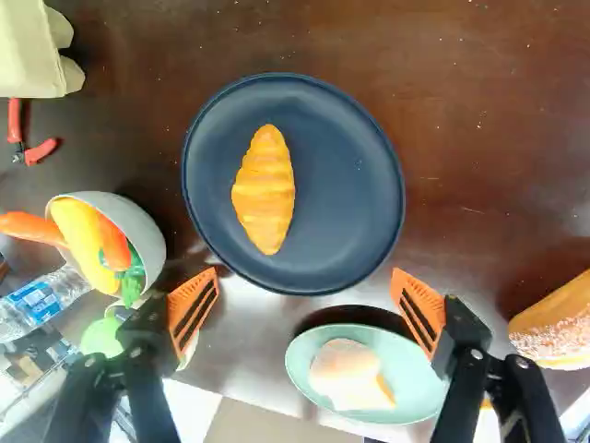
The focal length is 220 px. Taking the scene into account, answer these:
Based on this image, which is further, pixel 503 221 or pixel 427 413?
pixel 427 413

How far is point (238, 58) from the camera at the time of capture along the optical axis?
0.204m

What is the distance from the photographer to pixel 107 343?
0.331 metres

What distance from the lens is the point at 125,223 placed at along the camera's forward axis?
0.265 metres

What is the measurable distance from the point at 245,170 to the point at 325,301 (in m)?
0.207

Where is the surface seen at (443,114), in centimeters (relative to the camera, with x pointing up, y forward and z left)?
(9.7, 18.4, -11.8)

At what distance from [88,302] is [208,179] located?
1.708ft

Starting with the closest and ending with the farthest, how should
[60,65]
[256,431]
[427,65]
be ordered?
[427,65], [60,65], [256,431]

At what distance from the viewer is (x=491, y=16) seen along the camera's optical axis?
0.491ft

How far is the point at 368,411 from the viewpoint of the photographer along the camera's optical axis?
387 mm

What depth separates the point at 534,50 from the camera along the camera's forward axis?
15.2 centimetres

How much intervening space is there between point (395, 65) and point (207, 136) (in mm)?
186

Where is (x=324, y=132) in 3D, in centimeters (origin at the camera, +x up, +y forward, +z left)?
(9.2, 20.8, -2.0)

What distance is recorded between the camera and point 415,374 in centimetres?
32.5

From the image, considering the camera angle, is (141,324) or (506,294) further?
(506,294)

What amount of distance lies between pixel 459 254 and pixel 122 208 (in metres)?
0.400

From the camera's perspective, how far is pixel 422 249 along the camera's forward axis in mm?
243
